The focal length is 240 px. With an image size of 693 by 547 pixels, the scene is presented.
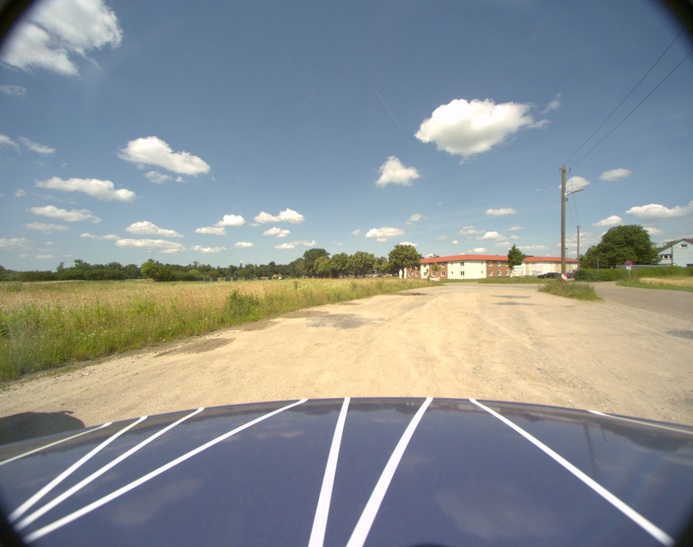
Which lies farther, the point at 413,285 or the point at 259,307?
the point at 413,285

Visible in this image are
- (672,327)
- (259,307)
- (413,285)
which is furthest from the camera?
(413,285)

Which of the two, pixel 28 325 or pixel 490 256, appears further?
pixel 490 256

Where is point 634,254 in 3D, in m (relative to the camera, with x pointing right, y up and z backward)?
(82.54, 6.29, -70.05)

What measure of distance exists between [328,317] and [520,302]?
10359 millimetres

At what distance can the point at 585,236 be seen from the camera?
39244 mm

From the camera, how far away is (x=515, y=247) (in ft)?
136

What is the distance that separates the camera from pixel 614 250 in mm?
72617

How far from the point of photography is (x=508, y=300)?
1404 centimetres

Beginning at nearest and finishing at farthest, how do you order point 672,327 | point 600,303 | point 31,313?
point 31,313
point 672,327
point 600,303

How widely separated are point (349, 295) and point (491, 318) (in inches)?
367

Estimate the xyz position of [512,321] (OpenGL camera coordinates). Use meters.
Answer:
(5.54, -1.54, -8.20)

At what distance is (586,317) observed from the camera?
8.63m

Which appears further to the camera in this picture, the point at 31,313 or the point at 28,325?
the point at 31,313

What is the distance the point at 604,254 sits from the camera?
74.0 metres

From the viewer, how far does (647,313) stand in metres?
8.67

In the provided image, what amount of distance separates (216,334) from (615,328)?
11580 mm

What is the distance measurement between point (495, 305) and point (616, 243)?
9615cm

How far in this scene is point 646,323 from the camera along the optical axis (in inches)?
286

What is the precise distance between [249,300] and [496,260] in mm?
78832

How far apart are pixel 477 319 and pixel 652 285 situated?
75.2ft

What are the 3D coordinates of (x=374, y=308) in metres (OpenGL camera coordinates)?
(1.39, -1.65, -12.47)

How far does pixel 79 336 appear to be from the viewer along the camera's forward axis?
240 inches
